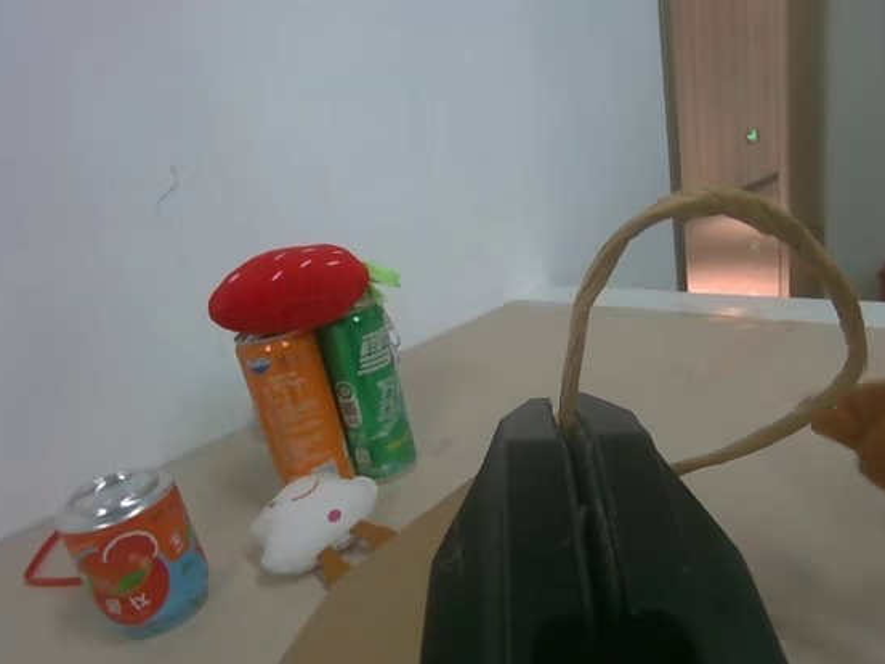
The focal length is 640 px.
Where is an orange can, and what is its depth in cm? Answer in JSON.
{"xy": [290, 404], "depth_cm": 46.5}
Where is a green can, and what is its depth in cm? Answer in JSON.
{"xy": [369, 388], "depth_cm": 49.7}
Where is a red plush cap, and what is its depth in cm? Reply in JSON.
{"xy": [287, 286], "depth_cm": 44.3}
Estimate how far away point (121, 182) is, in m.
0.577
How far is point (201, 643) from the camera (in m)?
0.370
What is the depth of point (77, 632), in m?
0.398
